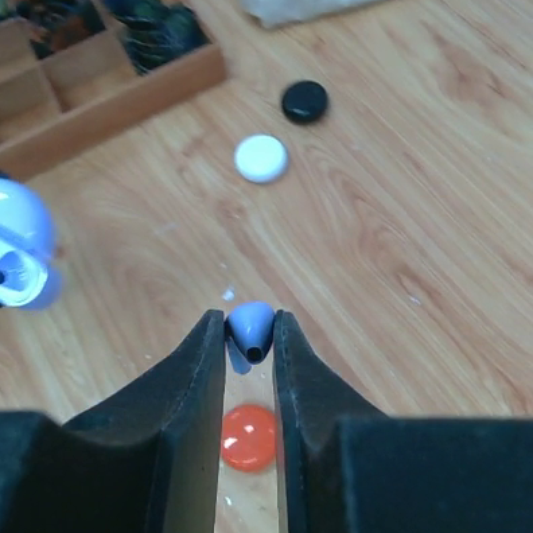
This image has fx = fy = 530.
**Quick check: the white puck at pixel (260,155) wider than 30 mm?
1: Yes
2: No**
1

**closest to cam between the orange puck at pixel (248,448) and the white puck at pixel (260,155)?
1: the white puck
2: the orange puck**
2

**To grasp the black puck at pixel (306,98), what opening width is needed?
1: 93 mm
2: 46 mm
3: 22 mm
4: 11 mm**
2

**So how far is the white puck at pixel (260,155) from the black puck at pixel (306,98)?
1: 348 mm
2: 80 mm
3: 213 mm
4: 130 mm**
2

